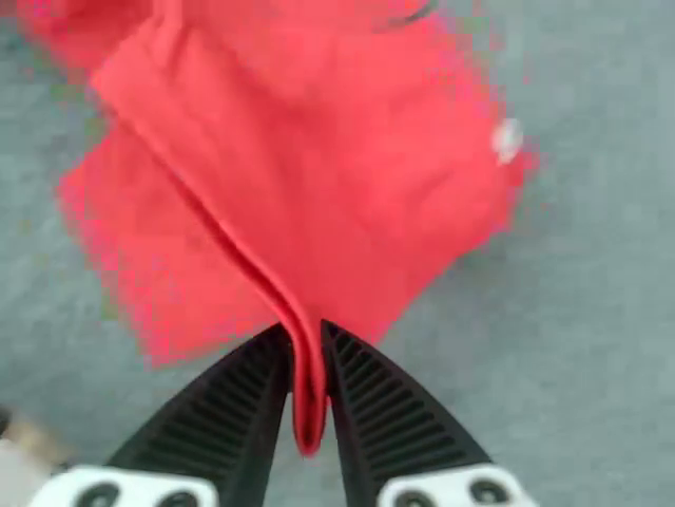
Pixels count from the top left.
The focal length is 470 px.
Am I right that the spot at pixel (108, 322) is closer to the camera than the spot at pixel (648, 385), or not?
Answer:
yes
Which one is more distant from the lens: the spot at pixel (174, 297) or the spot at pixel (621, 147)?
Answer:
the spot at pixel (621, 147)
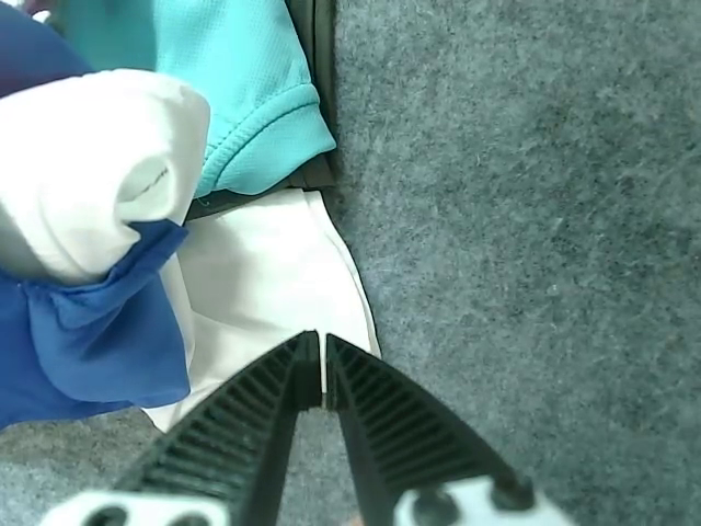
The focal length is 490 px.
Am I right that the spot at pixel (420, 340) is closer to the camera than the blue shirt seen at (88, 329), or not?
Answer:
no
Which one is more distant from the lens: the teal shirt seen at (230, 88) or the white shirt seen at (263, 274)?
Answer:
the white shirt
